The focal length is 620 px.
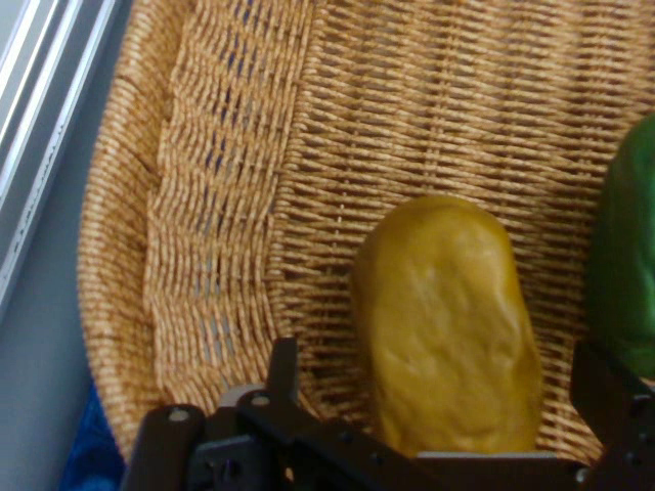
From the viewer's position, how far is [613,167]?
203 mm

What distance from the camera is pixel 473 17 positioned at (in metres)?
0.268

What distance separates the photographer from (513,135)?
25.4 cm

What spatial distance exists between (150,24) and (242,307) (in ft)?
0.345

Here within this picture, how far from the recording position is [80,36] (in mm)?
356

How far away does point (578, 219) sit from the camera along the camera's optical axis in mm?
242

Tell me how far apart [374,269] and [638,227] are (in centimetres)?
7.9

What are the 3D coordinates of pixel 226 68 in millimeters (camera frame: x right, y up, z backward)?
(-40, 70, -246)

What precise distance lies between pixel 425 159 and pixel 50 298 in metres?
0.234

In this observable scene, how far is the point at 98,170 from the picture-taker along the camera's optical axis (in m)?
0.193

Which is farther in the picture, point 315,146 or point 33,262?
point 33,262

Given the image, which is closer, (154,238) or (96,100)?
(154,238)

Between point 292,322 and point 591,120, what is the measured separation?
5.71 inches

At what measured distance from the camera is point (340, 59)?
0.267 meters

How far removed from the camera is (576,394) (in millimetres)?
171

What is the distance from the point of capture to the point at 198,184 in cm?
23.3

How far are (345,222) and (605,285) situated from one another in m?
0.099

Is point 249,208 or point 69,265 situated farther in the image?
point 69,265

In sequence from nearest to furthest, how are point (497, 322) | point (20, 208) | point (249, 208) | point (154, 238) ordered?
1. point (497, 322)
2. point (154, 238)
3. point (249, 208)
4. point (20, 208)

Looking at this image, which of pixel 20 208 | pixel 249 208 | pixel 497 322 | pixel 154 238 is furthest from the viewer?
pixel 20 208

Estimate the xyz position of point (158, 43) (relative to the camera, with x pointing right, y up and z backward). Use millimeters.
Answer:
(-58, 69, -212)

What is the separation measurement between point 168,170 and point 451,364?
11.8 cm

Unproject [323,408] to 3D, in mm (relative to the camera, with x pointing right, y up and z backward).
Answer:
(-2, -62, -234)
